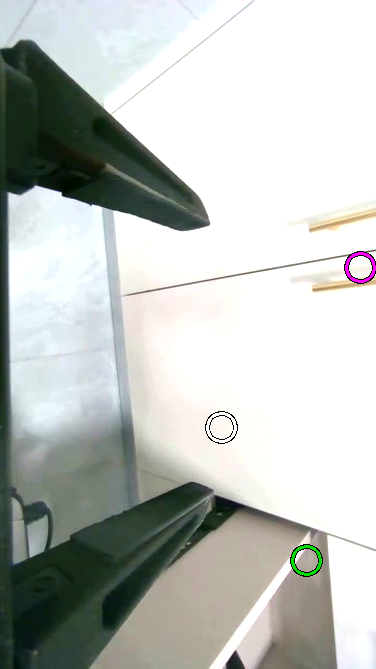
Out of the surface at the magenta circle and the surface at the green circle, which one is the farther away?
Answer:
the surface at the green circle
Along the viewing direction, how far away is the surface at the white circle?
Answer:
roughly 65.0 cm
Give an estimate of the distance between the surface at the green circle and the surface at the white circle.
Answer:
roughly 30.2 cm
